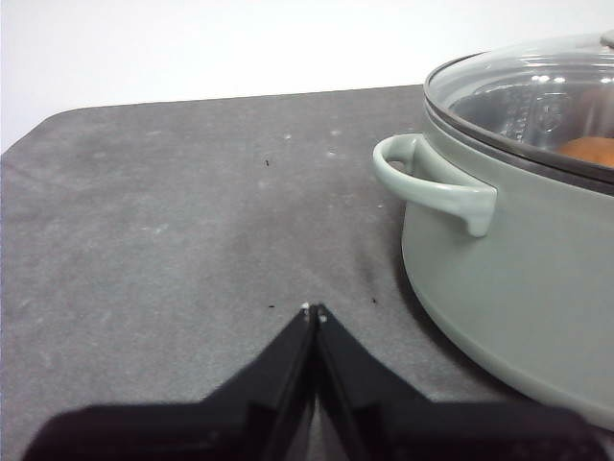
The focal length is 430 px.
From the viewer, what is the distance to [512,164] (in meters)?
0.18

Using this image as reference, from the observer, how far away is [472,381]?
0.25 metres

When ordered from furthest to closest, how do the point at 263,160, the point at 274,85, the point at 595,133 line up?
1. the point at 274,85
2. the point at 263,160
3. the point at 595,133

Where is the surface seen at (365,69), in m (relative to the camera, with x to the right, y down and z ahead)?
(0.085, -0.273, 0.739)

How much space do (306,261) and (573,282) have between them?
20.5 centimetres

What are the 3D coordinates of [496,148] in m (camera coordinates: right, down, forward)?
(0.078, -0.035, 0.186)

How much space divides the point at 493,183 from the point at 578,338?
7.5 cm

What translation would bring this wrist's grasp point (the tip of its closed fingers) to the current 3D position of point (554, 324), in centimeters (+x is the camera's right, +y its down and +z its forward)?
(10.5, 1.4, 5.8)

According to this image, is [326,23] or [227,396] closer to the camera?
[227,396]

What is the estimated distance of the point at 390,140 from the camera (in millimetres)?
235

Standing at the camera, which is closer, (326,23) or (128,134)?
(128,134)

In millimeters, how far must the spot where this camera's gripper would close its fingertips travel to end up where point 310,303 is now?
180

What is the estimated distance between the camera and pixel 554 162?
0.17 m

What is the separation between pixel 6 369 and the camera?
274mm

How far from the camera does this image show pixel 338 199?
430mm

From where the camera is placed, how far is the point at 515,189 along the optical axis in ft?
0.60

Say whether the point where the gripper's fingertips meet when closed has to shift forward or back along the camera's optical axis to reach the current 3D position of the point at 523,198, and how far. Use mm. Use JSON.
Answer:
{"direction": "forward", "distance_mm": 48}

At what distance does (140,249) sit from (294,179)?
17.5cm

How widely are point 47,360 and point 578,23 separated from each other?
875 mm

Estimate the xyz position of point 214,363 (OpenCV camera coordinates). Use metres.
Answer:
(-0.062, 0.082, 0.270)

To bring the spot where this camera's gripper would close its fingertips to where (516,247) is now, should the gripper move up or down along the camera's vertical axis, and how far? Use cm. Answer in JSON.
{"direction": "up", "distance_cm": 2.0}

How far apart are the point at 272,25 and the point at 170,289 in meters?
0.51

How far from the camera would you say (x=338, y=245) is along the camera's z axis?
1.204ft

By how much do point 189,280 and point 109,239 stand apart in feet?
0.34

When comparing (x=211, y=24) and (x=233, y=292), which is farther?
(x=211, y=24)

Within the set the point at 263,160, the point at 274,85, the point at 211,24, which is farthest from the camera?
the point at 274,85

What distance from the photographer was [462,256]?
218mm
